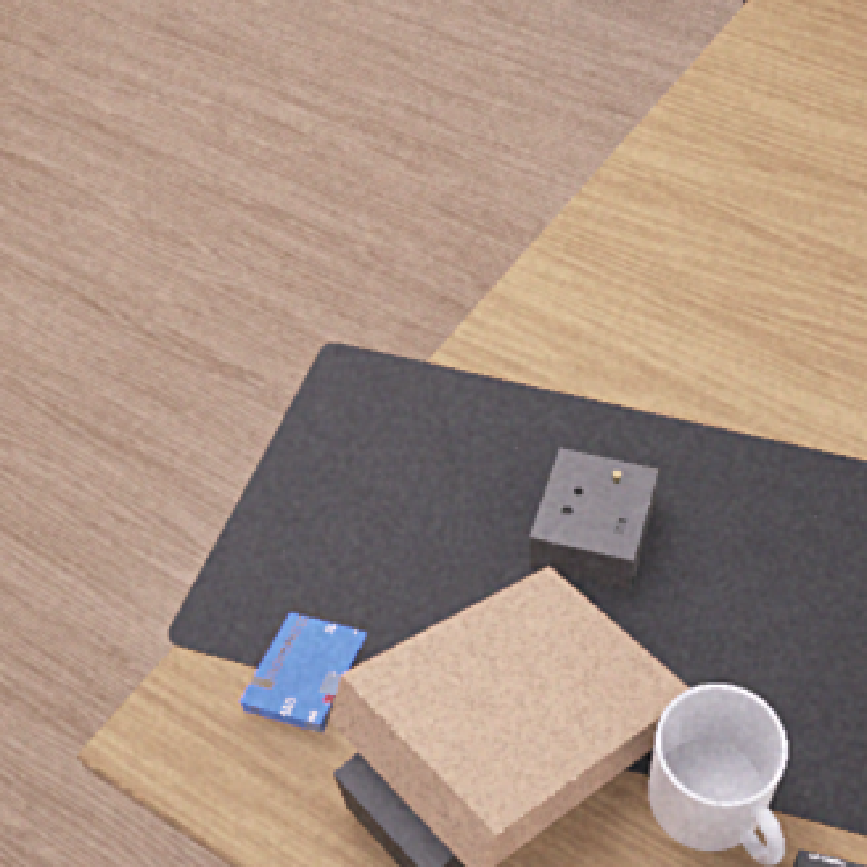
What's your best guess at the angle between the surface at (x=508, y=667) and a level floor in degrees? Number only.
23
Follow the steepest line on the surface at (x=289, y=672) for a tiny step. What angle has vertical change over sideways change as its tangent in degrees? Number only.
10
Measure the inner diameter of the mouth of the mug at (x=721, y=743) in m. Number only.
0.072
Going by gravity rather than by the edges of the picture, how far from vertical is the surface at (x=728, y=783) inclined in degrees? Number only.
90
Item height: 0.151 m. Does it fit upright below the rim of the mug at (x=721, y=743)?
No
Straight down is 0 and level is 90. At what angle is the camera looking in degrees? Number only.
39
